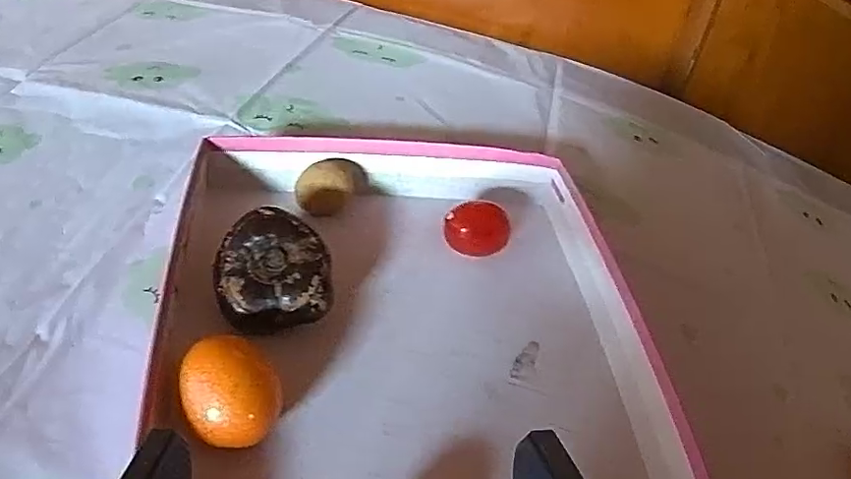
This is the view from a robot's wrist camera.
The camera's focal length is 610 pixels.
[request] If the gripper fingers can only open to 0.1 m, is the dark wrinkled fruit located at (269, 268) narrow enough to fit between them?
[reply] yep
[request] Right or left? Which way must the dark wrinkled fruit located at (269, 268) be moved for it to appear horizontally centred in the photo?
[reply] right
